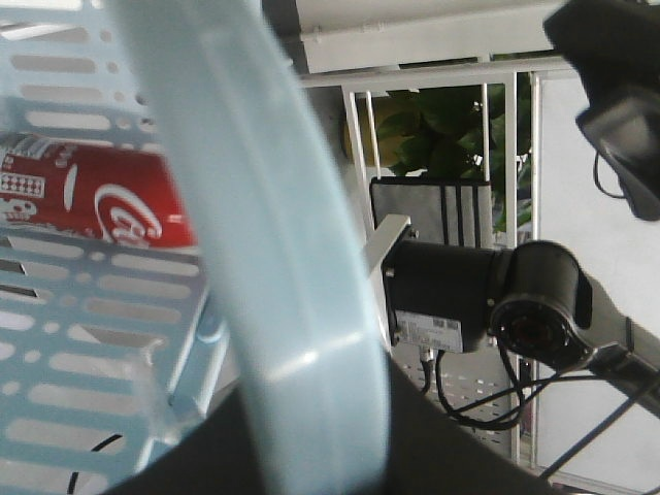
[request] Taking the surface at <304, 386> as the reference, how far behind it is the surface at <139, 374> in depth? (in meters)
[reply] Along the optical axis, the surface at <139, 374> is offset behind the surface at <304, 386> by 0.159 m.
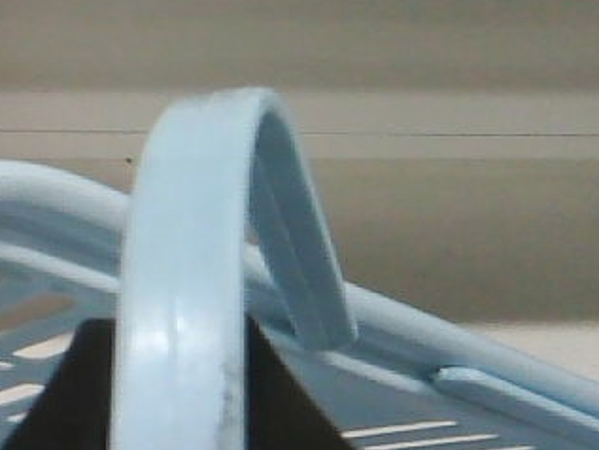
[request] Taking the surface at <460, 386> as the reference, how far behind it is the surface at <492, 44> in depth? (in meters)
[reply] Along the optical axis, the surface at <492, 44> is offset behind the surface at <460, 386> by 0.432 m.
